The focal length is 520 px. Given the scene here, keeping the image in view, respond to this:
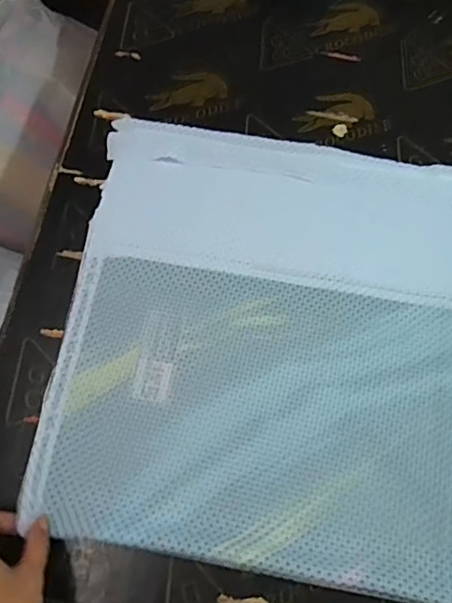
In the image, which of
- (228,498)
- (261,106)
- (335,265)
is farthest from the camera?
(261,106)

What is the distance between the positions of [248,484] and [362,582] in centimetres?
13.0

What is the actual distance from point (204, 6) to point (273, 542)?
0.693m

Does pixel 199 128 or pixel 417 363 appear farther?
pixel 199 128

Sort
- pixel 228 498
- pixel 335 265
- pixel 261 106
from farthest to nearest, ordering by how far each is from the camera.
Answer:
1. pixel 261 106
2. pixel 335 265
3. pixel 228 498

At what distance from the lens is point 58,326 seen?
22.53 inches

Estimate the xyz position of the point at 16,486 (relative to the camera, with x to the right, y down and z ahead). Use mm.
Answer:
(-203, 177, 514)

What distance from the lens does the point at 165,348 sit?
0.569 meters

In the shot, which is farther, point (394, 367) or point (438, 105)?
point (438, 105)

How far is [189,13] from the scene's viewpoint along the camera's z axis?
71.7cm

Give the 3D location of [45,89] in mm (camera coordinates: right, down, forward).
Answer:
(-292, -341, 801)

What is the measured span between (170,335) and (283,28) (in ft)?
1.555

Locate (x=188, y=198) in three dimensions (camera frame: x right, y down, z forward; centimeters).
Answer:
(-4.5, -12.5, 62.1)

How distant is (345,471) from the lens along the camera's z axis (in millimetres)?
543

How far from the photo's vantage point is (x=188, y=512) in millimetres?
518

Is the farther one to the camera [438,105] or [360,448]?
[438,105]

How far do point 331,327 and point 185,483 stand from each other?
0.735 feet

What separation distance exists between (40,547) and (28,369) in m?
0.174

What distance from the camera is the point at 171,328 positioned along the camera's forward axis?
576 mm

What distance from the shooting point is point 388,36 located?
722 mm

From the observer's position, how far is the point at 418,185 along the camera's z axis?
2.099 ft

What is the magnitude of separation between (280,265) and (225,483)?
0.242m

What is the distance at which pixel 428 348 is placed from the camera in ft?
1.907
